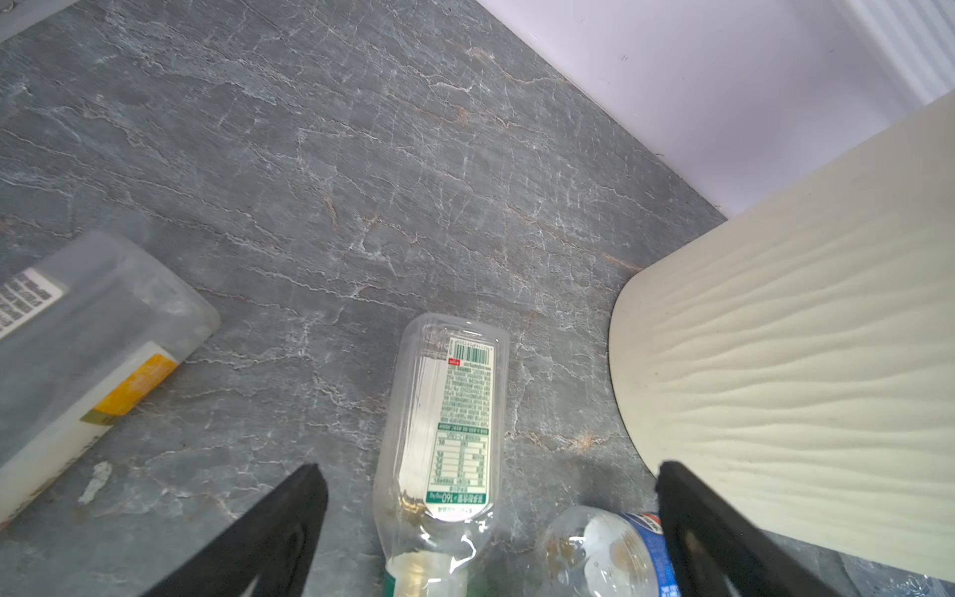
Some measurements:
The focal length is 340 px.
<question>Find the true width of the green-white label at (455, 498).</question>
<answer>Roughly 1.0 inches</answer>
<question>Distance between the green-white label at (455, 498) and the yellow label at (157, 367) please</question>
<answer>Roughly 5.5 inches</answer>
